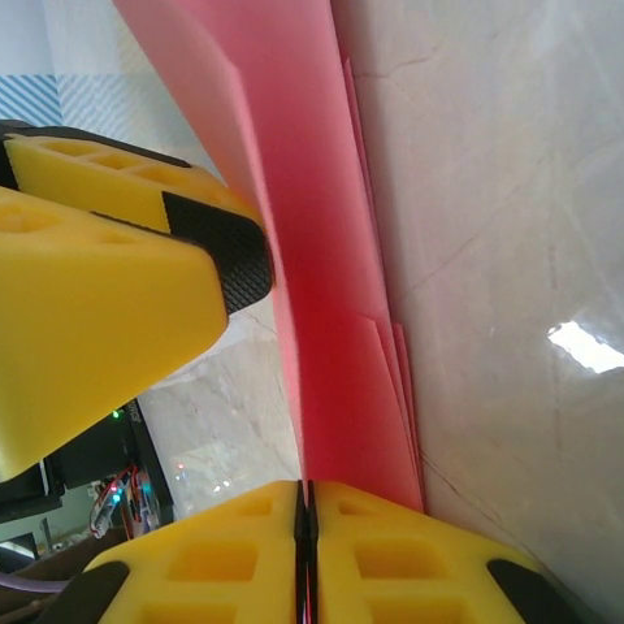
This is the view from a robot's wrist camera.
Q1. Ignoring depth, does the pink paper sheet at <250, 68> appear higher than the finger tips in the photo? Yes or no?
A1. yes

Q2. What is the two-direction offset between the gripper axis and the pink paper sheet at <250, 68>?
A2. left: 0.009 meters, up: 0.072 meters

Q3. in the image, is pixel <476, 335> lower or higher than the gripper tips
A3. higher

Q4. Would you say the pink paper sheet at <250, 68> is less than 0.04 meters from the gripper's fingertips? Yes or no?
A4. no

